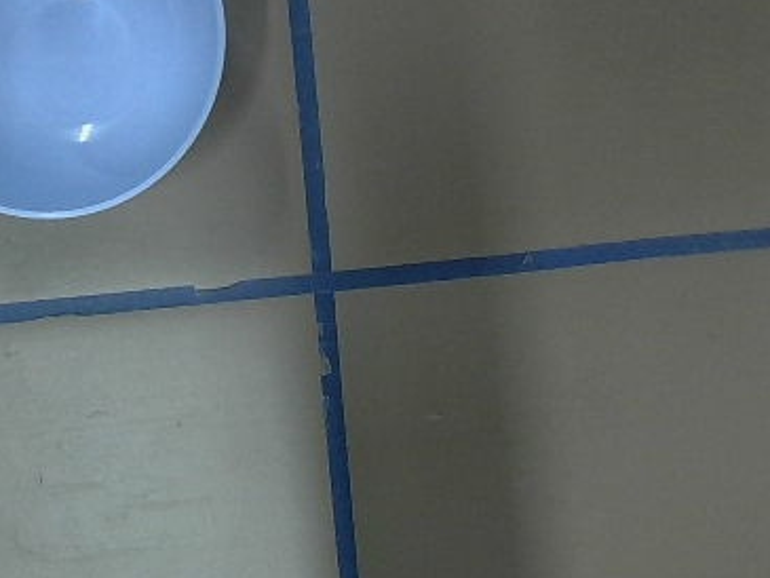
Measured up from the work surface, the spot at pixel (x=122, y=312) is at 0.0 centimetres.
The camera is 48.4 centimetres above the work surface.
